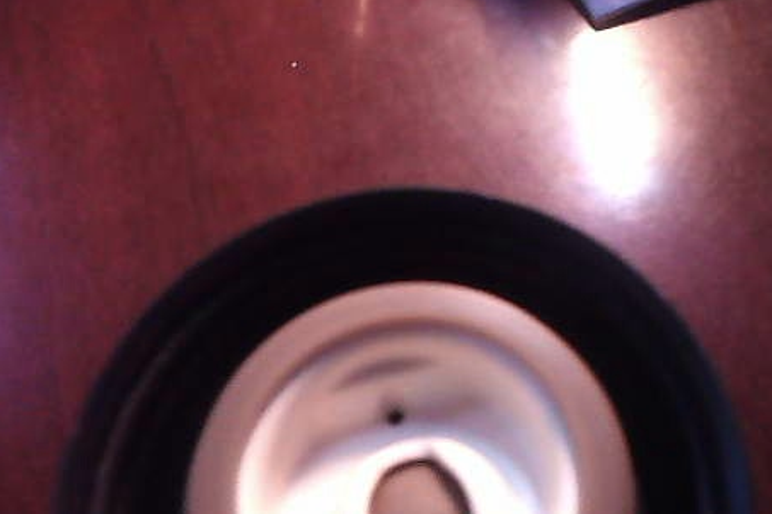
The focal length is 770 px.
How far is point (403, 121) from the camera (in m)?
0.221
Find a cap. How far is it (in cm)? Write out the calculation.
Pixel: (406, 472)
Edge pixels: (190, 478), (631, 478)
Size in the image = 631 − 190 = 441 px
True size ≈ 4.0 cm
Depth = focal length × true size / size in the image = 770 × 4.0 / 441 = 7.0 cm
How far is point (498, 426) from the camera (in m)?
0.075
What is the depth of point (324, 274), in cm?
8.7
